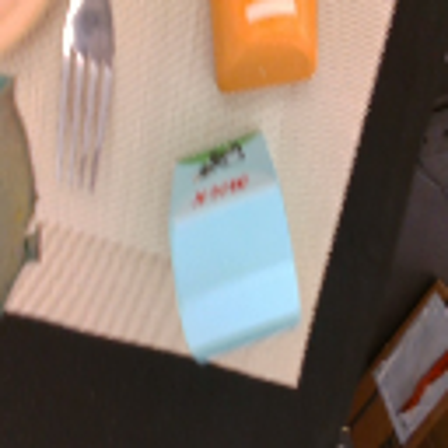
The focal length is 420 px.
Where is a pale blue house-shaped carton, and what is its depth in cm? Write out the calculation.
Location: (232, 260)
Edge pixels: (173, 256), (287, 237)
Apparent size = sqrt((287 - 173)^2 + (256 - 237)^2) = 116 px
Physical size ≈ 5.4 cm
Depth = focal length * physical size / apparent size = 420 * 5.4 / 116 = 19.6 cm
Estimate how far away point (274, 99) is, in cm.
23.4
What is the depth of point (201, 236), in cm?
20.2
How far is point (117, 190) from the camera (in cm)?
24.9
